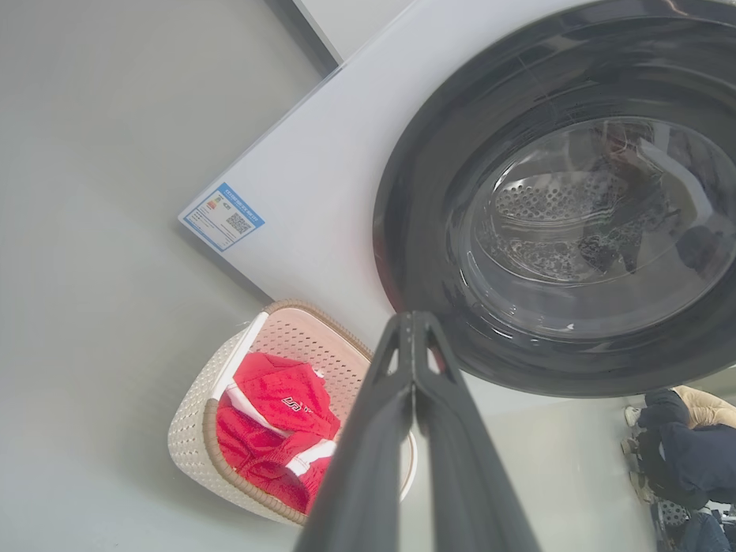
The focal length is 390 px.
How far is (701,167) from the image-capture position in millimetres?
334

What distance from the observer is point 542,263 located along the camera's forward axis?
0.488 metres

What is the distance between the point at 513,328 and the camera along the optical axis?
51.9 cm

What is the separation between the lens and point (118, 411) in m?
0.471

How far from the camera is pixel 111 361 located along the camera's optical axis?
1.597ft

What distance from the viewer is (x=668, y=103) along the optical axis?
0.976 feet

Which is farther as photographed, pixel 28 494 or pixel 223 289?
pixel 223 289

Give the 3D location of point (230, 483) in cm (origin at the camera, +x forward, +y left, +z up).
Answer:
(37.9, 13.1, -20.0)

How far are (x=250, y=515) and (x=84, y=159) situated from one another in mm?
524

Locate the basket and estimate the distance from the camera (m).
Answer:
(198, 432), 0.396 m

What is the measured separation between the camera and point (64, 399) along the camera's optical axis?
17.39 inches

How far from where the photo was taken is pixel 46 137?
53.2 cm

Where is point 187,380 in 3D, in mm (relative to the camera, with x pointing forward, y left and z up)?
(539, 237, -139)

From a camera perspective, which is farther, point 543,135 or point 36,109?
point 36,109

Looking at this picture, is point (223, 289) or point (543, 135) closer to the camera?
point (543, 135)

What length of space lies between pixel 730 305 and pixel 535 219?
0.241 m

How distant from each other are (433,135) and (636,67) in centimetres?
17.3

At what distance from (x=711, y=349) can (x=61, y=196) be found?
0.815 meters
